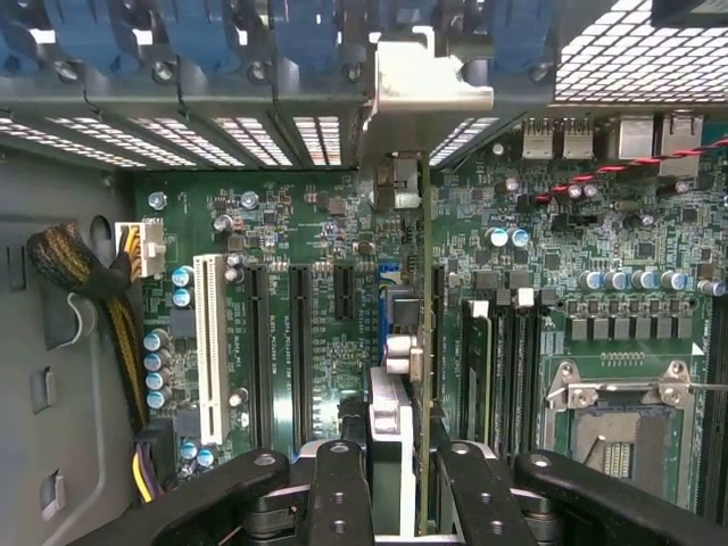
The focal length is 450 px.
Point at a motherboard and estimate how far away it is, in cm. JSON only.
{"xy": [570, 302], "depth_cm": 21.5}
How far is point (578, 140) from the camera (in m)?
0.19
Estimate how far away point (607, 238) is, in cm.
21.3
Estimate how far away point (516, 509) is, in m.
0.08
